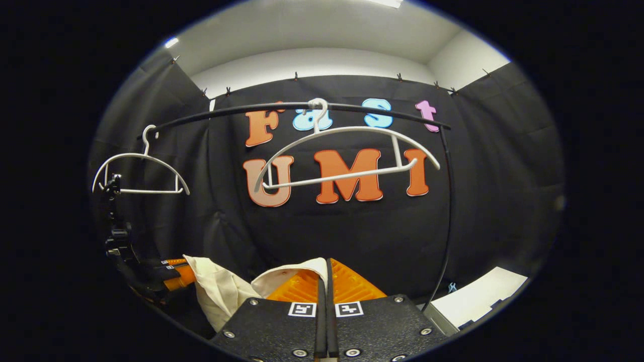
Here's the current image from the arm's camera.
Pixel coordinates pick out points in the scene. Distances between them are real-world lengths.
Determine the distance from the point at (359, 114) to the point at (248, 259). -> 123.7 centimeters
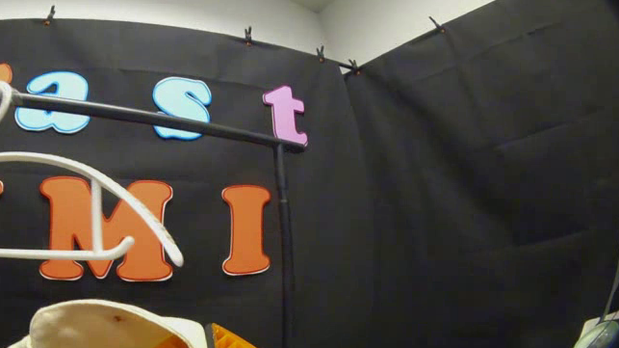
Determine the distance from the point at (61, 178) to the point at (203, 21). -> 156.9 centimeters
